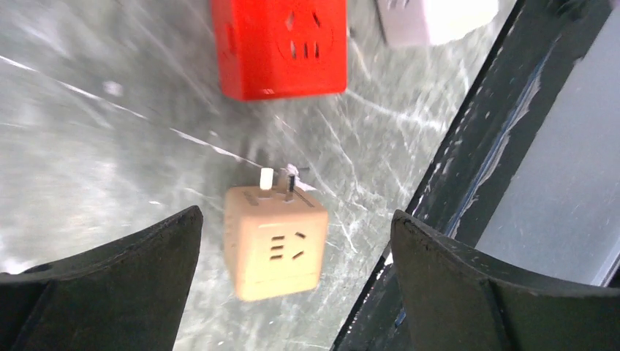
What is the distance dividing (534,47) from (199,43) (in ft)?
1.051

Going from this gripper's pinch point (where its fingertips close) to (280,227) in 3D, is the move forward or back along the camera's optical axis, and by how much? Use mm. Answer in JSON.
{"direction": "forward", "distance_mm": 34}

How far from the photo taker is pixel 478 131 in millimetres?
314

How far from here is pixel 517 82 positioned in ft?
1.037

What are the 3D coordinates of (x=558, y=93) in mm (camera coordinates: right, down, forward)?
(279, -93, 349)

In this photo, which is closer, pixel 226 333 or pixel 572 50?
pixel 226 333

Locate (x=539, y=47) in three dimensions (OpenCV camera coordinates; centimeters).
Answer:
(23.2, -13.0, 31.4)

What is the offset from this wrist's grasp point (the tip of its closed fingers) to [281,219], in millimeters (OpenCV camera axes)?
(-10, 7, 34)

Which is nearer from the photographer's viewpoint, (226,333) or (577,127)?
(226,333)

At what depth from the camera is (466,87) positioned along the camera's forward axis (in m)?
0.291

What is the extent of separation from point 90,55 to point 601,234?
2.294ft

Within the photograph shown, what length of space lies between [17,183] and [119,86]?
7.6cm

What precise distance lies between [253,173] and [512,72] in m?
0.274

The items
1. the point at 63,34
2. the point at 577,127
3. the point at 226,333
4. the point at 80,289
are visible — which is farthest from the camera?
the point at 577,127

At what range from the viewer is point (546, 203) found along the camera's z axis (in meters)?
0.407

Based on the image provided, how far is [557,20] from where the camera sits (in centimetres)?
31.3

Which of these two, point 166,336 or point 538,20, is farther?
point 538,20

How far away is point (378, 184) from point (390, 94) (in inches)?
3.06

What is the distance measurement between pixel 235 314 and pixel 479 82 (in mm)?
302

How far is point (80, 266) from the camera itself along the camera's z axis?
0.077m

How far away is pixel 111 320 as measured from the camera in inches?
3.12

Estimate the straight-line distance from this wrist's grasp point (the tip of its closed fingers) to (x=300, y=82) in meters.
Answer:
0.067

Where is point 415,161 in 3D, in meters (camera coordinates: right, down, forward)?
(0.099, -0.015, 0.292)

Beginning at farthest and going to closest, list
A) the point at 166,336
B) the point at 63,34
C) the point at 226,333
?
the point at 226,333, the point at 63,34, the point at 166,336

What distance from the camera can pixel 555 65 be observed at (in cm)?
33.1

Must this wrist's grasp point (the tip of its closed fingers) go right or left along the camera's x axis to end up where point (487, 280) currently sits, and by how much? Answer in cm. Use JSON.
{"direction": "right", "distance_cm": 4.6}

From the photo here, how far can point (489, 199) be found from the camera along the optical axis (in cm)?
34.9
